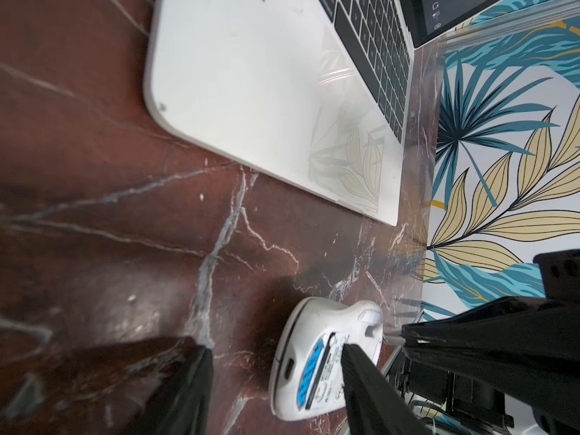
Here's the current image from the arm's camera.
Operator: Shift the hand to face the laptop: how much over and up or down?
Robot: 1 millimetre right; 89 millimetres up
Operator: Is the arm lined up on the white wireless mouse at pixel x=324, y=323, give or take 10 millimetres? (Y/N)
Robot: N
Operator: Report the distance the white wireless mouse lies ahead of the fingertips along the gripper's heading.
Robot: Around 23 millimetres
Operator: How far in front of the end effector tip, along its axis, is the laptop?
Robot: Around 61 millimetres
